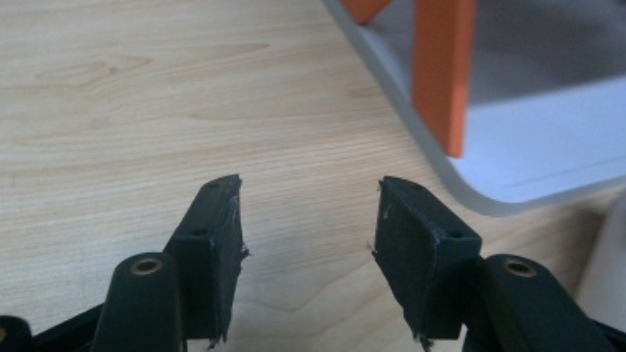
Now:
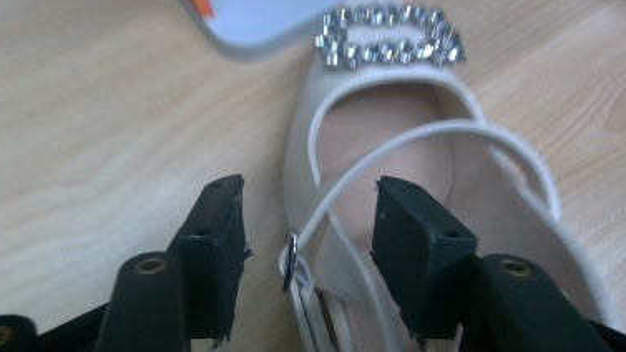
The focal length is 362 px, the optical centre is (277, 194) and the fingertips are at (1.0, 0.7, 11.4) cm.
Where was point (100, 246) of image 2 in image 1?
out of view
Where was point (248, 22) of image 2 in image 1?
[503, 171]
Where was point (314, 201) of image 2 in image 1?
out of view
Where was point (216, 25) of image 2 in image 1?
[461, 164]
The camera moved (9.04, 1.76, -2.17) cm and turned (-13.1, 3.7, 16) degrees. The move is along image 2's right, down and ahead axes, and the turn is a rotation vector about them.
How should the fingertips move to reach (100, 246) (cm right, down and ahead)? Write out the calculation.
In image 1: out of view, so can't triangulate
Depth: about 15.9 cm
Right of the camera = (x - centre x) * depth / focal length = (100 - 277) * 15.9 / 362 = -7.8 cm
Down from the camera = (y - centre y) * depth / focal length = (246 - 194) * 15.9 / 362 = 2.3 cm
From the fingertips = (right, down, depth) - fingertips = (-7.8, 2.3, 15.9) - (1.0, 0.7, 11.4) = (-8.8, 1.6, 4.5) cm
Would the fingertips close on that exact spot? no
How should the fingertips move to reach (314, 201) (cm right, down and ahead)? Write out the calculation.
In image 1: out of view, so can't triangulate
Depth: about 12.7 cm
Right of the camera = (x - centre x) * depth / focal length = (314 - 277) * 12.7 / 362 = 1.3 cm
Down from the camera = (y - centre y) * depth / focal length = (201 - 194) * 12.7 / 362 = 0.2 cm
From the fingertips = (right, down, depth) - fingertips = (1.3, 0.2, 12.7) - (1.0, 0.7, 11.4) = (0.3, -0.5, 1.3) cm
Would the fingertips close on that exact spot? maybe
